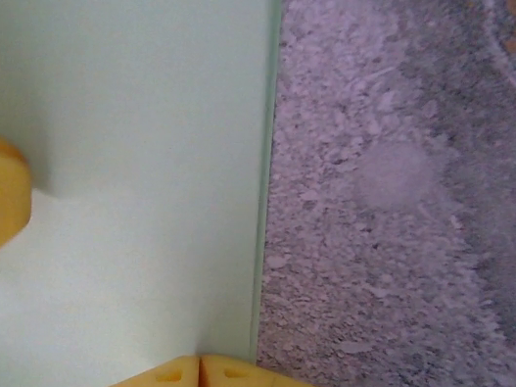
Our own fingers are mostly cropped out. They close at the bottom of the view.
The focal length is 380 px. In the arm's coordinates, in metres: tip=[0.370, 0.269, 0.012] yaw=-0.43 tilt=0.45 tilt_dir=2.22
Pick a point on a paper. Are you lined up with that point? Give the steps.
Paper: at (134, 100)
Spot straight below the gripper: (208, 372)
Error right in the picture ≈ -0.014 m
Error up in the picture ≈ 0.064 m
Picture right, in the arm's axes = (cos(yaw), sin(yaw)) = (cos(-0.43), sin(-0.43)) = (0.909, -0.417)
Picture up, in the arm's axes = (-sin(yaw), cos(yaw)) = (0.417, 0.909)
Move = error right × picture right + error up × picture up = -0.014 × (0.909, -0.417) + 0.064 × (0.417, 0.909) = (0.014, 0.064) m
Target = tip + move = (0.370, 0.269) + (0.014, 0.064) = (0.384, 0.333) m
Distance to move = √(0.014² + 0.064²) = 0.066 m
Lined up (within 0.02 m)? 0.066 ≥ 0.02, so no
